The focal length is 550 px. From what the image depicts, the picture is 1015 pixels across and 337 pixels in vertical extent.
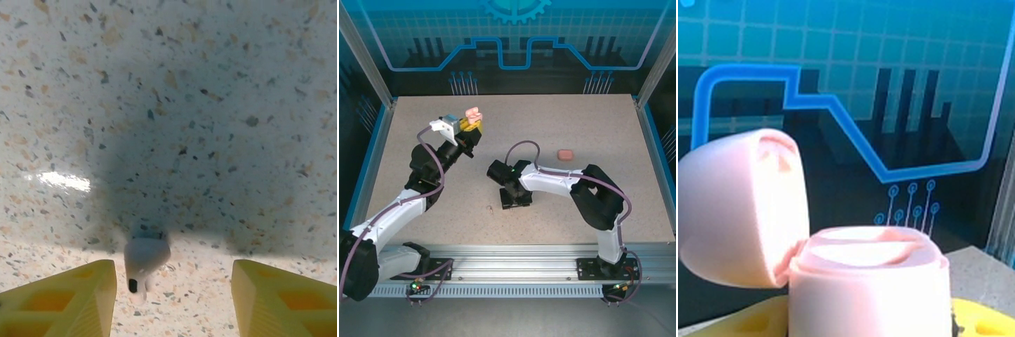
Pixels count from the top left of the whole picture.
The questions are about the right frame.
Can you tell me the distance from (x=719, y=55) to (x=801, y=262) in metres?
0.50

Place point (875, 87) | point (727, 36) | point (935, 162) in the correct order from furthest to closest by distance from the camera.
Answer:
point (935, 162)
point (875, 87)
point (727, 36)

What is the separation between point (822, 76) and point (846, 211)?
19.0 centimetres

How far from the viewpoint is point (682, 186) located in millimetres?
80

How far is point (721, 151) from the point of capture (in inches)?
3.12

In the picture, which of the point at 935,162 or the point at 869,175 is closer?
the point at 869,175

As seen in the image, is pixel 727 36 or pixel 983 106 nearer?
pixel 727 36

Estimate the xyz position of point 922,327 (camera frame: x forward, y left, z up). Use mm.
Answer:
(70, -10, -20)

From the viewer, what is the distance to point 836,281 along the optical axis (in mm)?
69

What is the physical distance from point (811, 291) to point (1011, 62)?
812mm

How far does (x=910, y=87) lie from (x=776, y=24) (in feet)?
0.72

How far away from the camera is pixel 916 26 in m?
0.68

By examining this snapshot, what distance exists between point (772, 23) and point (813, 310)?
0.53m

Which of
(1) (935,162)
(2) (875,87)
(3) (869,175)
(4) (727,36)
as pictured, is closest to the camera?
(4) (727,36)

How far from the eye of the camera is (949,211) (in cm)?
85.1

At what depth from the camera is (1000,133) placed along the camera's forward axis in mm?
861

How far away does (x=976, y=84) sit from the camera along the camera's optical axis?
786 mm

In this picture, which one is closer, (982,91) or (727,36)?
(727,36)

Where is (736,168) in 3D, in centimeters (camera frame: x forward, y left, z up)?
(7.7, 1.5, 0.0)

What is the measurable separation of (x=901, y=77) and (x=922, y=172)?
155 millimetres

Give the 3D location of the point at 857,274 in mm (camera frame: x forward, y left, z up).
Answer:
(69, -1, -13)

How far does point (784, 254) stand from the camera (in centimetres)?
8.1

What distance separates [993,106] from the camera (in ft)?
2.72
